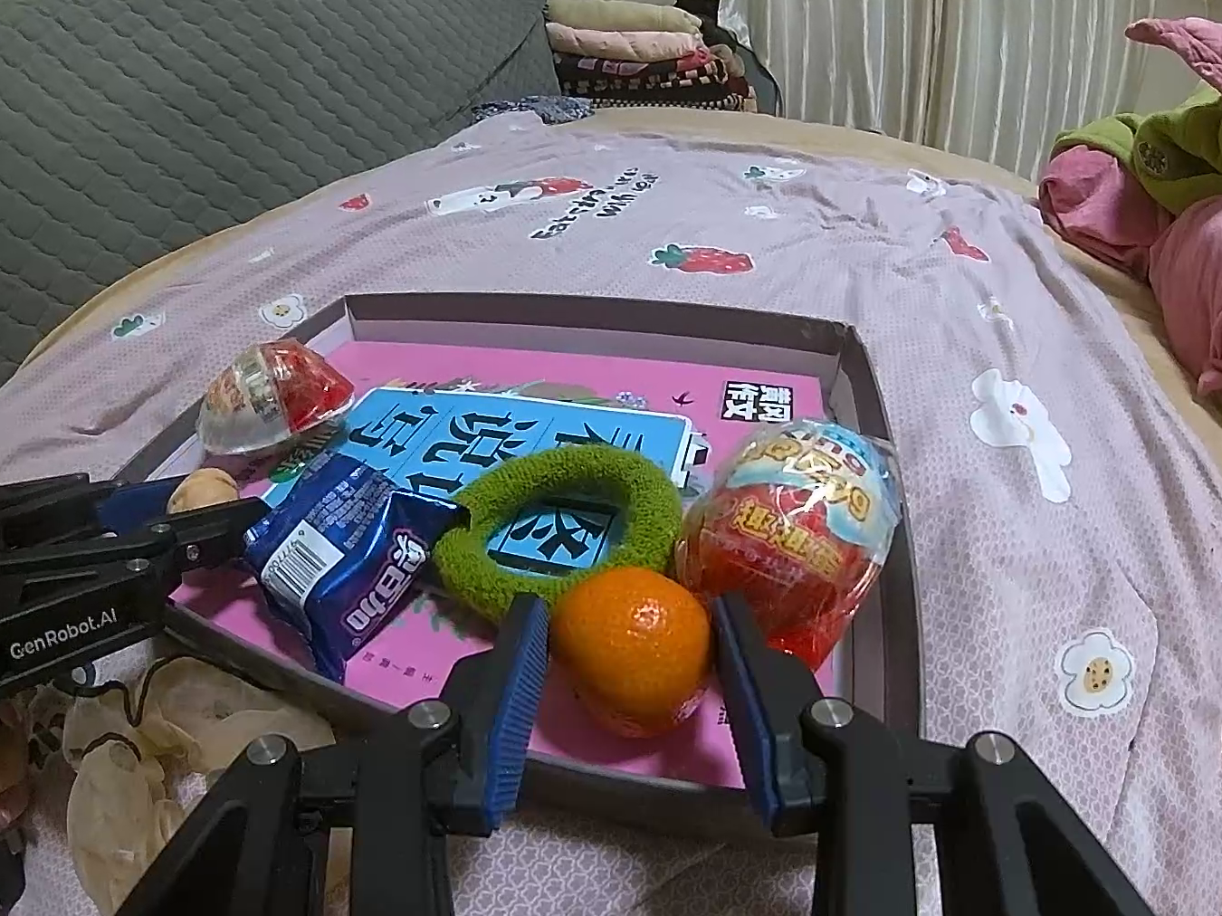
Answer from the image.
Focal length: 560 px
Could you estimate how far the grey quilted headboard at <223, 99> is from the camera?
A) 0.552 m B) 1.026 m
A
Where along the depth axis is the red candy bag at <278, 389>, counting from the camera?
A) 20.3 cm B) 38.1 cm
A
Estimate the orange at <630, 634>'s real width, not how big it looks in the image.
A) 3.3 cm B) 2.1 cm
A
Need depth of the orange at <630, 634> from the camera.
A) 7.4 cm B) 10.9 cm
B
